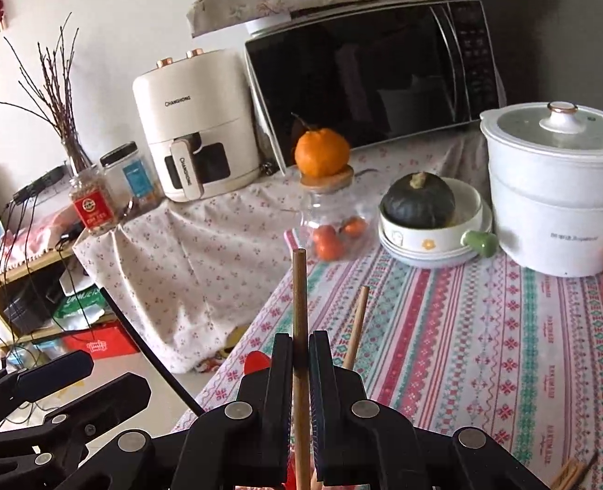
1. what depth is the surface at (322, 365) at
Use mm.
98
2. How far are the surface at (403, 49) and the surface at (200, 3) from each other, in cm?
35.9
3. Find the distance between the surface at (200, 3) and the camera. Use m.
0.412
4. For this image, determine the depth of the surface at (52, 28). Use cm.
65.9
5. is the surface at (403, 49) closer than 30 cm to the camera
no
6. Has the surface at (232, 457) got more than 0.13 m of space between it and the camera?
no
